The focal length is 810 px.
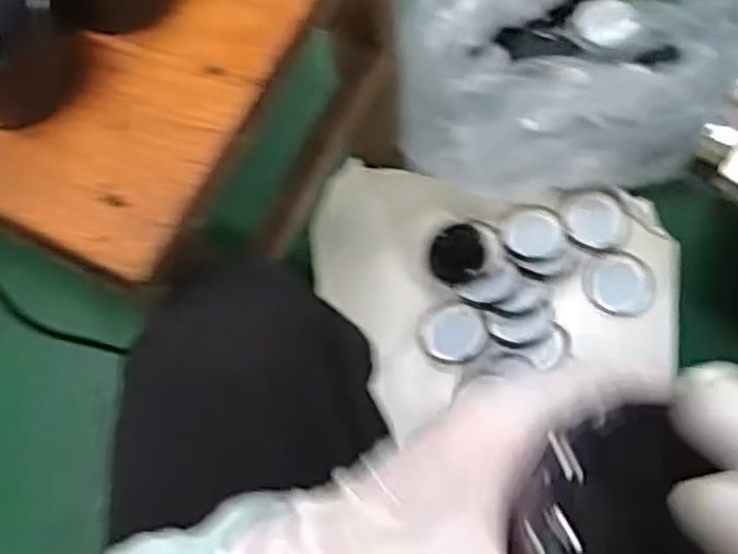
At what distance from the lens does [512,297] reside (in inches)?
31.42

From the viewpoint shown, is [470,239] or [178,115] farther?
[470,239]

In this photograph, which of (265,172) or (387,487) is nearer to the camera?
(387,487)

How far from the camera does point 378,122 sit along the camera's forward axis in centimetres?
82.3

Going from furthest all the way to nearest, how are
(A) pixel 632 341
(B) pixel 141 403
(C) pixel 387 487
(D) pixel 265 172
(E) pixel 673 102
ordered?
(A) pixel 632 341 → (E) pixel 673 102 → (D) pixel 265 172 → (B) pixel 141 403 → (C) pixel 387 487

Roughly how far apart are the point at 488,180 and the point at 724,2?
0.326 m

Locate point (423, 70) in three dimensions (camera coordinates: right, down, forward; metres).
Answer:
(0.050, -0.189, 0.734)

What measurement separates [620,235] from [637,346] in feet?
0.374

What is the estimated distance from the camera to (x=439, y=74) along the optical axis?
73.0cm

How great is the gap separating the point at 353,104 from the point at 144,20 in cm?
22.7

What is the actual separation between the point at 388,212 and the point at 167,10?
0.434m

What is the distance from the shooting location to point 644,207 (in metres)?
0.801

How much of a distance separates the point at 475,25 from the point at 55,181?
51.5 cm

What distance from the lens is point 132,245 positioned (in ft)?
1.208

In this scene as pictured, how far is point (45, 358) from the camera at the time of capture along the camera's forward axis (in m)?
0.899

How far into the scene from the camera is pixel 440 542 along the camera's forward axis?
0.722 ft

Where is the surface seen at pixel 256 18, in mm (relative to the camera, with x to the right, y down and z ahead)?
(-56, -128, 399)

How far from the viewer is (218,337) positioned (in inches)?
18.34

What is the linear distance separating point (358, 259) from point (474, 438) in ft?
1.889

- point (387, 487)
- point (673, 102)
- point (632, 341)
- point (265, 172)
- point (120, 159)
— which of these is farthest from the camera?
point (632, 341)

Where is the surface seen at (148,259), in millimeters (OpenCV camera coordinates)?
(-100, -8, 368)

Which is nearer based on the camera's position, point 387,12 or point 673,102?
point 387,12

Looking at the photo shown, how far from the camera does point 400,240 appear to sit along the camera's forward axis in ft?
2.689
